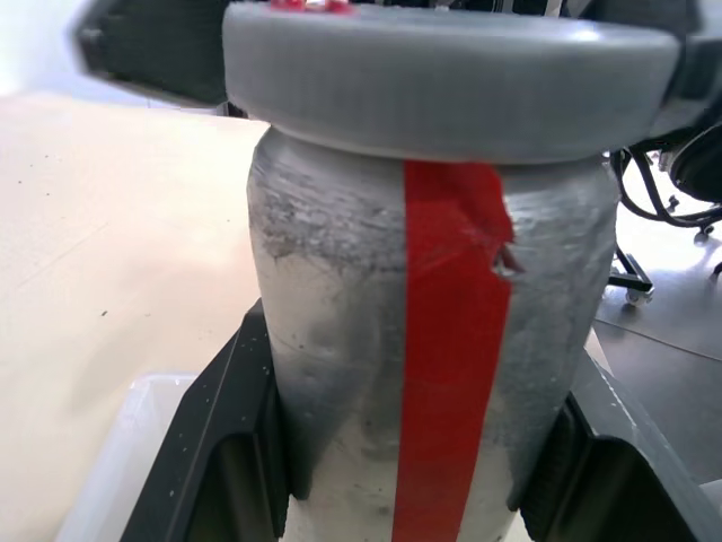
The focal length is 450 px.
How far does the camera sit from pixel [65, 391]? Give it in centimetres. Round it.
Close to 24 cm.

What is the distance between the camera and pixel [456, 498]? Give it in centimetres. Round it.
Depth: 6 cm.

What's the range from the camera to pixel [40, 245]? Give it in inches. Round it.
Estimated at 14 in.

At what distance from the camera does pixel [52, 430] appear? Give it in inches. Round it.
Its depth is about 8 in.

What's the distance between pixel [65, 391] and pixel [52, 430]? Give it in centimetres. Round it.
Somewhere around 3 cm.

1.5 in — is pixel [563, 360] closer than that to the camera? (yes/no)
no

